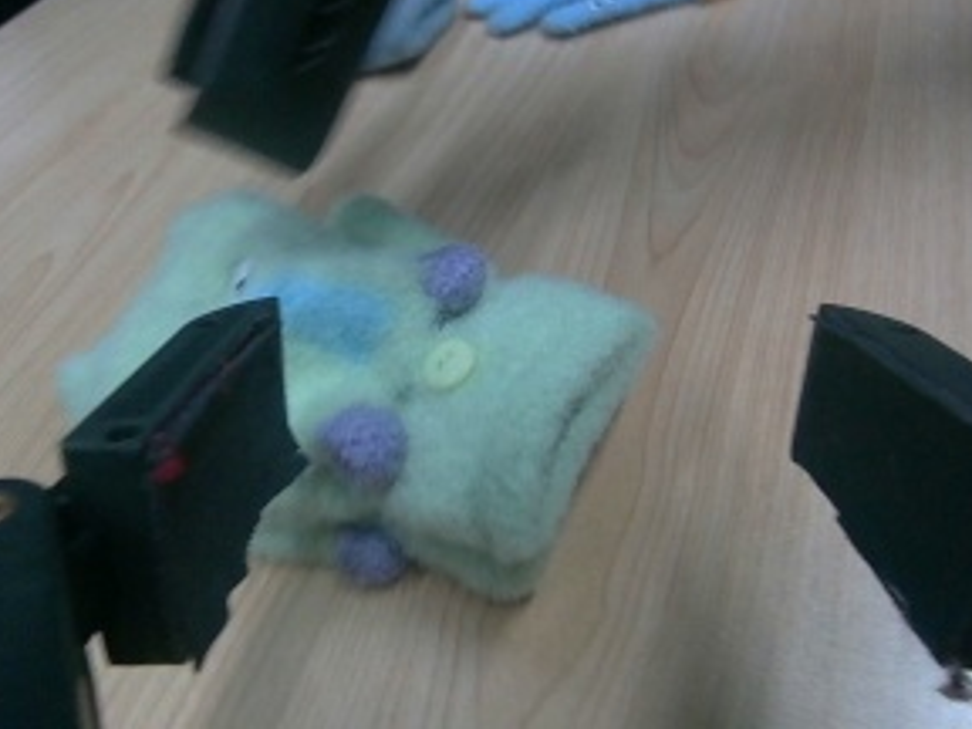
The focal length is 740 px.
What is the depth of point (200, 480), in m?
0.074
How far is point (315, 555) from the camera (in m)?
0.158
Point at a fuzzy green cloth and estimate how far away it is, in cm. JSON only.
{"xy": [457, 366], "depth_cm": 14.1}
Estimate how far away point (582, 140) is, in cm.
24.4
